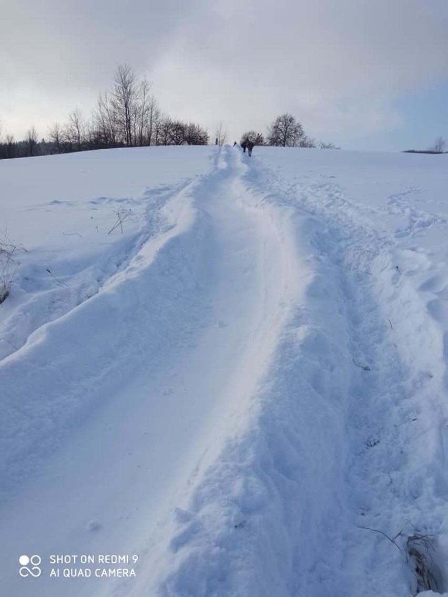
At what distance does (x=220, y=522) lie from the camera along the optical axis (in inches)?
84.0

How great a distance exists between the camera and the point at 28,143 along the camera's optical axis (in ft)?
220

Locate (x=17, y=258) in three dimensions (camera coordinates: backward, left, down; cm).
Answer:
(-601, 364, -70)

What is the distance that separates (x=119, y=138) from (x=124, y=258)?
5062 cm

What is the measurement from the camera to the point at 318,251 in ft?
20.9

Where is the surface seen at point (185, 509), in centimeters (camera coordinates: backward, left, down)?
(-227, 26, 141)

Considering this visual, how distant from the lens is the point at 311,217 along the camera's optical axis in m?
7.80

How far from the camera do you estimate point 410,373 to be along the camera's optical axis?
3.59 m

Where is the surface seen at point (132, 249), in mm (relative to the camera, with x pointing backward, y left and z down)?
(-6973, 1879, -1007)

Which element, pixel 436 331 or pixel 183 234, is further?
pixel 183 234

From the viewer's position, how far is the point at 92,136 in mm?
53250

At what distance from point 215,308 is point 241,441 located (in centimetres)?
266

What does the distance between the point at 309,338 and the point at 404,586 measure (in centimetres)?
213

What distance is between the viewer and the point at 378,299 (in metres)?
4.97

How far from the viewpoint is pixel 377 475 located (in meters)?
2.74

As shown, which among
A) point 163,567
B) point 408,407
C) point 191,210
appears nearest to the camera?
point 163,567

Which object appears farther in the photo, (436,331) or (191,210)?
(191,210)

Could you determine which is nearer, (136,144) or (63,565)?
(63,565)

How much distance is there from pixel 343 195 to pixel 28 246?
8753mm

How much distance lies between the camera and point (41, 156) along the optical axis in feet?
90.8

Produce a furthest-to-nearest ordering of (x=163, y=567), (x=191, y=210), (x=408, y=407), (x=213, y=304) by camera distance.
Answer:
(x=191, y=210), (x=213, y=304), (x=408, y=407), (x=163, y=567)

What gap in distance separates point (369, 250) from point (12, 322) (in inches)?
230

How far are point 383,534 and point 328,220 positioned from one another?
701 cm
